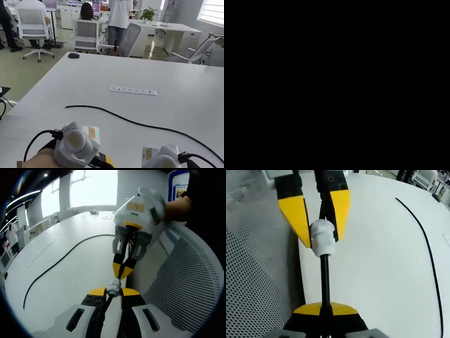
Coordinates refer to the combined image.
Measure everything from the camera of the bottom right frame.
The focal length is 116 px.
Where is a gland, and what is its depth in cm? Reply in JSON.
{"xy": [322, 237], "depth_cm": 10.3}
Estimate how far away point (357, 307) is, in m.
0.172
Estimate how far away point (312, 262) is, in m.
0.210
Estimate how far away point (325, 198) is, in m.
0.112
